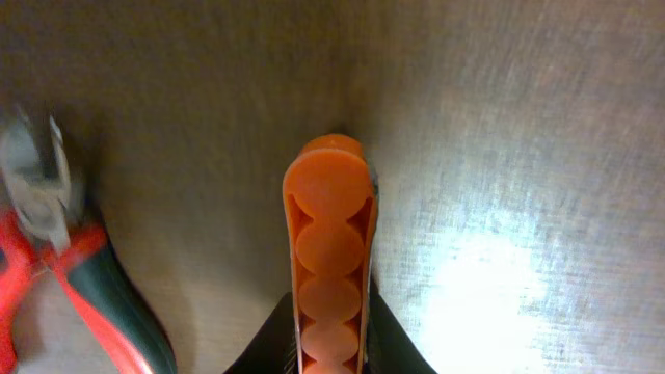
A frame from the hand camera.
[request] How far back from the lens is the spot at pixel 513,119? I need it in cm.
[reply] 7.2 centimeters
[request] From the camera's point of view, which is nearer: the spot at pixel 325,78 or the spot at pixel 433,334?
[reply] The spot at pixel 325,78
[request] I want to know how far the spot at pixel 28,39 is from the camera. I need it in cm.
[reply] 7.3 centimeters
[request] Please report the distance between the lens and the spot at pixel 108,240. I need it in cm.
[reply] 9.3 centimeters
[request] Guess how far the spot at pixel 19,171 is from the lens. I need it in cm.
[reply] 7.9 centimeters
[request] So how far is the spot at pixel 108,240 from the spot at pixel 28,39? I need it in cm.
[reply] 5.1 centimeters
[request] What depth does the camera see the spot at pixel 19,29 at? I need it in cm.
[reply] 7.3 centimeters
